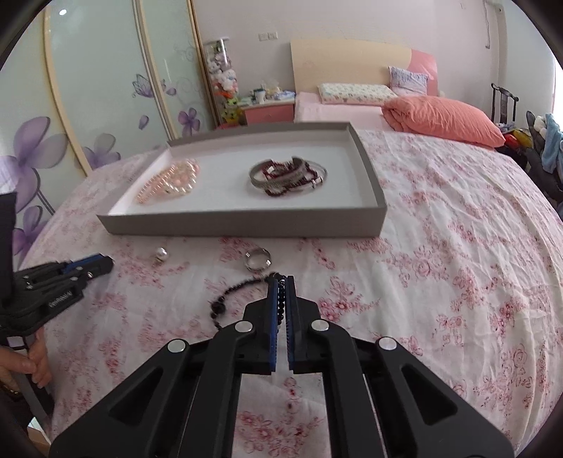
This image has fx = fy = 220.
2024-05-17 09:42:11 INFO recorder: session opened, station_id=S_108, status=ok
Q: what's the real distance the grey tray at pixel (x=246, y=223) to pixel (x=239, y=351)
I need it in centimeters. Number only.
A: 12.6
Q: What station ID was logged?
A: S_108
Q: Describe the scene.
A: A bed with a floral sheet fills most of the view, with a shallow grey and white tray and a few small pieces of jewellery on it. Black gripper fingers reach in from the bottom, and a hand holds a black device at the left. Pillows, a pale headboard and panels with purple flowers are in the background.
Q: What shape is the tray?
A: Rectangular
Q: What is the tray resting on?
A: A bed with a floral sheet
